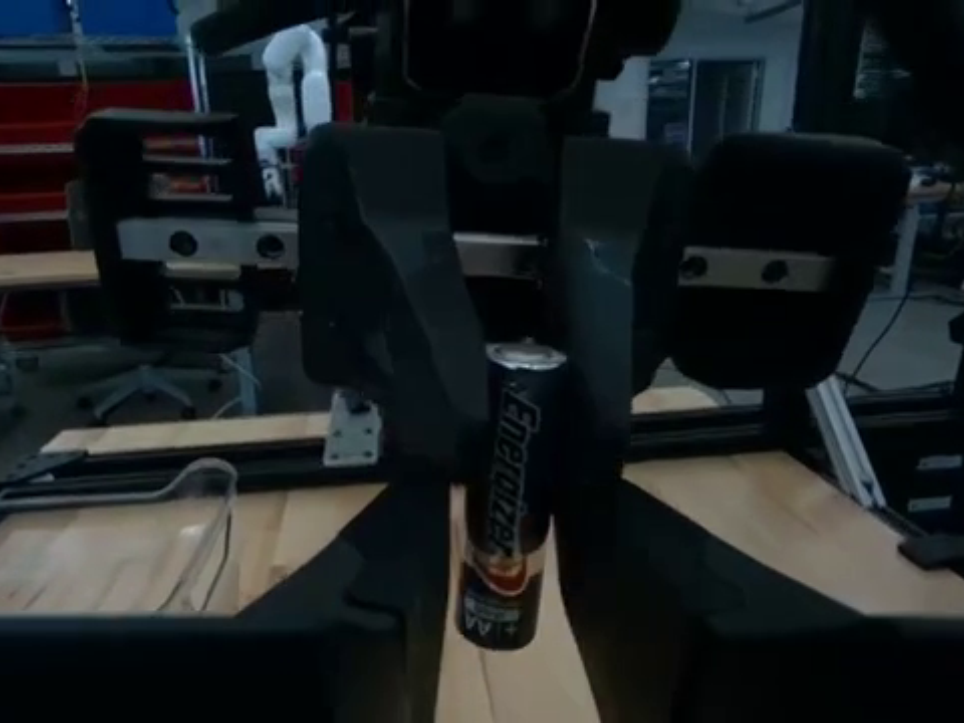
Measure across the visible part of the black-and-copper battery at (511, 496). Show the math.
True size ≈ 1.2 cm
Edges: (467, 492), (551, 500)
Apparent size = √((551 - 467)² + (500 - 492)²) = 84 px
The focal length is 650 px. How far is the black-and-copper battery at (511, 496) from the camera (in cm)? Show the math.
Distance = focal length × true size / apparent size = 650 × 1.2 / 84 = 9.3 cm
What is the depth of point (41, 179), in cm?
345.6
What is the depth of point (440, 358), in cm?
9.2
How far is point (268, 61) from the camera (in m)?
2.449
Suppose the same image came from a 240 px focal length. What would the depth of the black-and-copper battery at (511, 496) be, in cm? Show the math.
Distance = focal length × true size / apparent size = 240 × 1.2 / 84 = 3.4 cm
